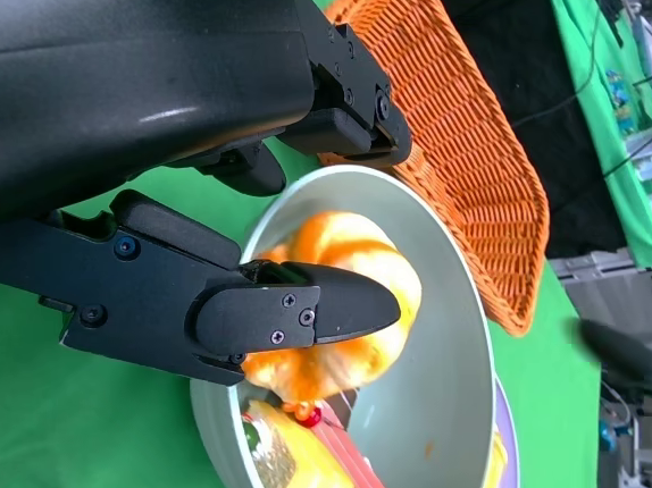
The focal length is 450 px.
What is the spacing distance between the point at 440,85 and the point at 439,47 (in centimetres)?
3.5

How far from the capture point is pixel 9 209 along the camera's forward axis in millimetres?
65

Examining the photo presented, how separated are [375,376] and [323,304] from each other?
0.326 ft

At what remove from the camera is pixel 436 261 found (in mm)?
296

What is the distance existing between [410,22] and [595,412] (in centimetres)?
58.0

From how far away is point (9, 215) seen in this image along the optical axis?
0.220 ft

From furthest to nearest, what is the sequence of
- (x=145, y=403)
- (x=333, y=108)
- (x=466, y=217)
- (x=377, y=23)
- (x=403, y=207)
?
1. (x=466, y=217)
2. (x=377, y=23)
3. (x=403, y=207)
4. (x=145, y=403)
5. (x=333, y=108)

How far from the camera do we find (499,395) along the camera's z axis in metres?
0.420

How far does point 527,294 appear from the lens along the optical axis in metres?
0.390

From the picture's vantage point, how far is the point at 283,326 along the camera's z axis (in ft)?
0.391

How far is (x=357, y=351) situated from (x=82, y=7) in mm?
173

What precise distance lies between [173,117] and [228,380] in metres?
0.073

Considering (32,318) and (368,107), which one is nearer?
(368,107)

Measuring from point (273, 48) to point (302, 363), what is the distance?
16.2 centimetres

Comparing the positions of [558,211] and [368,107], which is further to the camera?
[558,211]

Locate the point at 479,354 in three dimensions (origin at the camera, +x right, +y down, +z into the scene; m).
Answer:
(0.101, 0.072, 0.293)

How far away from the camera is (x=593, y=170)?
0.866 meters

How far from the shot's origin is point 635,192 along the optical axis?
2.793ft

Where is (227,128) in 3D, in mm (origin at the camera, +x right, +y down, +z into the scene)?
(-18, -21, 83)

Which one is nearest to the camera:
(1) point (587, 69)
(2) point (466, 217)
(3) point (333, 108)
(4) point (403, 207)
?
(3) point (333, 108)

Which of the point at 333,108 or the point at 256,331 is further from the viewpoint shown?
the point at 333,108

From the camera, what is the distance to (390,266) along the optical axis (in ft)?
0.752

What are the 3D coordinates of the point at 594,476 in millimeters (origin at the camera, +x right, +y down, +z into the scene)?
(349, 302, 579)
